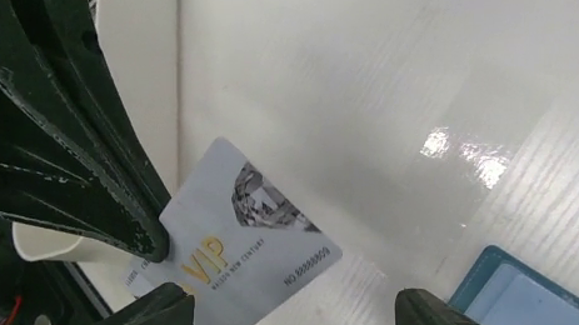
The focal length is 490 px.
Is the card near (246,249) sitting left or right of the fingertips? Left
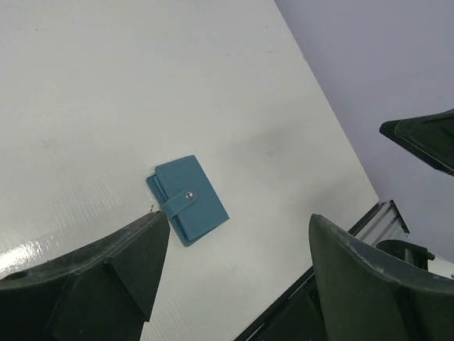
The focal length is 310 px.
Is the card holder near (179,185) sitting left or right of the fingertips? Left
